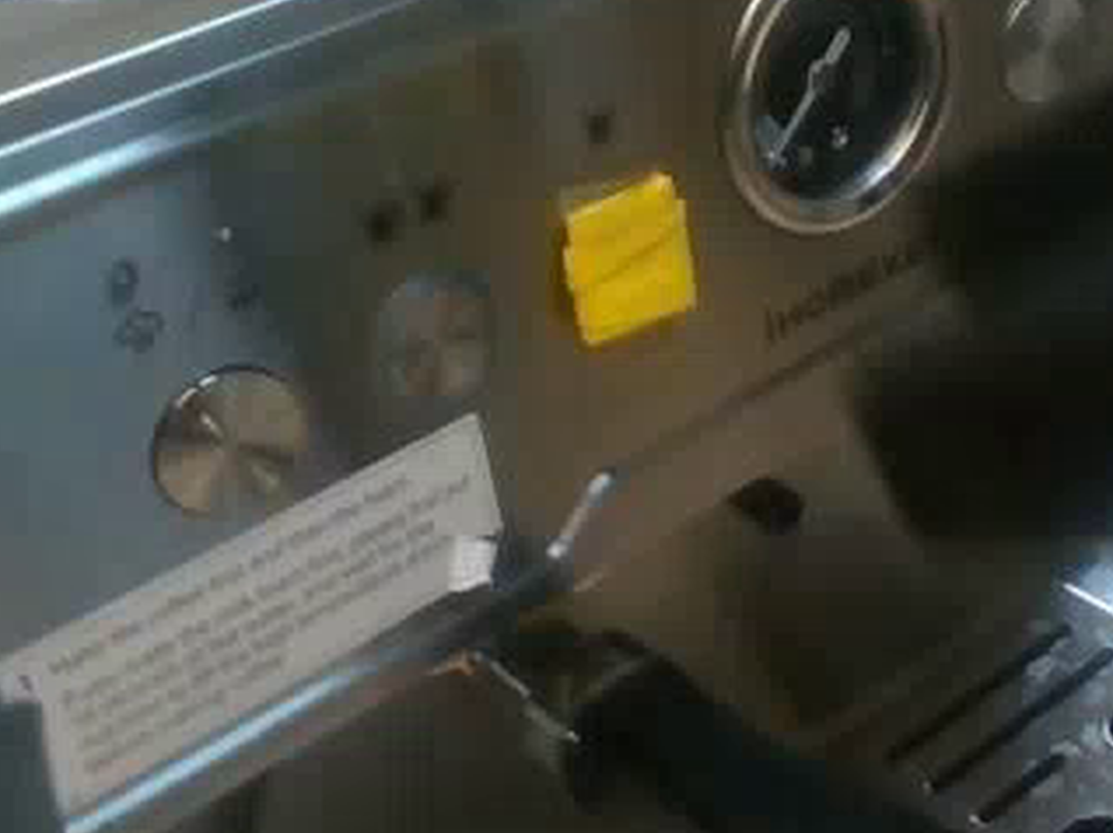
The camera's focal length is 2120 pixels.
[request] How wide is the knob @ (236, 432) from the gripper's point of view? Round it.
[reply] About 2 centimetres
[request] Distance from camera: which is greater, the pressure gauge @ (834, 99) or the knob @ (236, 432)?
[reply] The pressure gauge
